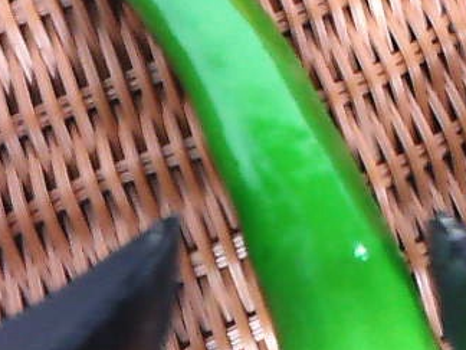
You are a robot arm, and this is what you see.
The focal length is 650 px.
pointing line of jaws within 11 mm of the pepper at pixel <253, 133>
True or false?
False.

